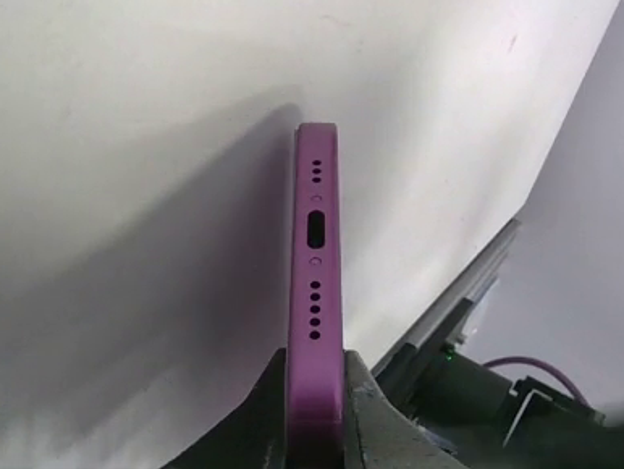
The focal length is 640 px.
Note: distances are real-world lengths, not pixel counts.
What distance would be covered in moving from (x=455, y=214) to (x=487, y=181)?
0.205ft

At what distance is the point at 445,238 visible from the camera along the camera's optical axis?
0.341m

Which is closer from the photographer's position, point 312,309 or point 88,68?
point 88,68

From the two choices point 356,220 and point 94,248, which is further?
point 356,220

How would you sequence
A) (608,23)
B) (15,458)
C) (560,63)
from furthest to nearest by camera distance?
(608,23)
(560,63)
(15,458)

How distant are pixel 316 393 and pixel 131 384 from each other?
0.039 m

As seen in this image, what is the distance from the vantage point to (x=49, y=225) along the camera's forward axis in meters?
0.081

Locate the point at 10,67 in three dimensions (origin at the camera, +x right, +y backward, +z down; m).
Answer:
(-0.031, -0.067, -0.017)

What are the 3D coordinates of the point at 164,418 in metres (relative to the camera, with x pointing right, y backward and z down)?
(-0.032, -0.134, 0.039)

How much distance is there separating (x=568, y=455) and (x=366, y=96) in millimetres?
120

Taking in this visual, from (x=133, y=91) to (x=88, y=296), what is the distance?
0.101 feet

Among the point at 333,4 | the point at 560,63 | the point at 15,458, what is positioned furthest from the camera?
the point at 560,63

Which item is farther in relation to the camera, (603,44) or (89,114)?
(603,44)

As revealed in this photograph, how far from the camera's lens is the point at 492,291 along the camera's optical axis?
2.464 ft

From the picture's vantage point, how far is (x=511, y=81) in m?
0.308

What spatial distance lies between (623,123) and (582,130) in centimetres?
3.8

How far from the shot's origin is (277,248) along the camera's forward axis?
14.8cm

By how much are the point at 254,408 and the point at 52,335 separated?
0.033 metres

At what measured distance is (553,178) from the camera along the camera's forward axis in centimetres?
67.9

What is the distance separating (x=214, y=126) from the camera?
0.104 metres

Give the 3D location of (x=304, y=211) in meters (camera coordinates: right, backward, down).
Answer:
(-0.001, -0.120, -0.004)

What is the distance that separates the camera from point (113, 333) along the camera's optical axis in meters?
0.104

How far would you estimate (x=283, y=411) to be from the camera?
0.100m
